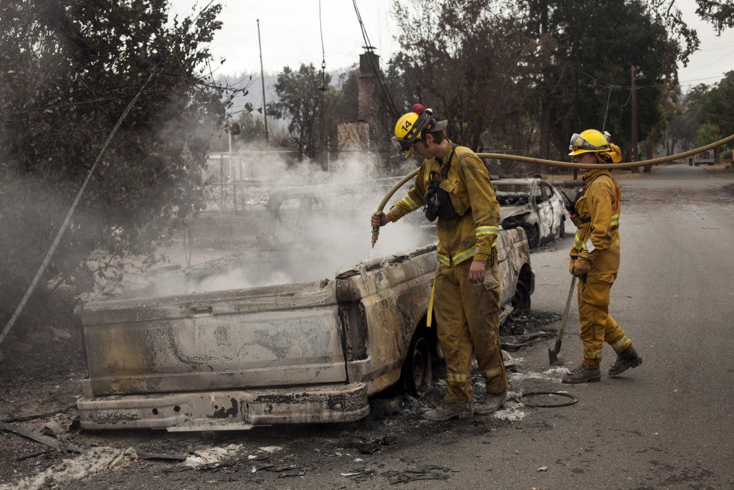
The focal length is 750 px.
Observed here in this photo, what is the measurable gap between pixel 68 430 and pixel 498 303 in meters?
3.09

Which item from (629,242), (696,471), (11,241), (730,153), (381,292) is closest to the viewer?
(696,471)

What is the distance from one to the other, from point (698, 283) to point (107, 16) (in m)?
8.06

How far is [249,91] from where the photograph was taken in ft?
28.2

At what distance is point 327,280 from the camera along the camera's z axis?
4559mm

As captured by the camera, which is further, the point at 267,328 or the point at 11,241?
the point at 11,241

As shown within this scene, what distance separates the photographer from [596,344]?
5.80m

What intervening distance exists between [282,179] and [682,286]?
6.28m

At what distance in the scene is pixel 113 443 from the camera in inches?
192

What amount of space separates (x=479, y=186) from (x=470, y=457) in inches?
69.1

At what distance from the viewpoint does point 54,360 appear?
716 cm

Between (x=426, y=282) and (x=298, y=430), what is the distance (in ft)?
4.76

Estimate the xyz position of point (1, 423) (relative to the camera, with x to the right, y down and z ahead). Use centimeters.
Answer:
(-261, 127, 535)

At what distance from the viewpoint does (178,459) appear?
14.8 feet

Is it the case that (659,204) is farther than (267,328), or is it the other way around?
(659,204)

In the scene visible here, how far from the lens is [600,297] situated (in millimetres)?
5840

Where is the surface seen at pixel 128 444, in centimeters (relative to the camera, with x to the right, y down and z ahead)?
(-154, 129, 486)

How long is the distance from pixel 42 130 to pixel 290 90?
24.1m

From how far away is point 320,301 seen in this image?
14.7 ft

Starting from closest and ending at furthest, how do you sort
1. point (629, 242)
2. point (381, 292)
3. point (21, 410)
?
point (381, 292) < point (21, 410) < point (629, 242)

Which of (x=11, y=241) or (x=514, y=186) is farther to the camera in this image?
(x=514, y=186)

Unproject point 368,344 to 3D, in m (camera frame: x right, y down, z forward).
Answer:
(0.01, 0.59, 4.48)

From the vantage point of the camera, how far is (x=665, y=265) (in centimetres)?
1187
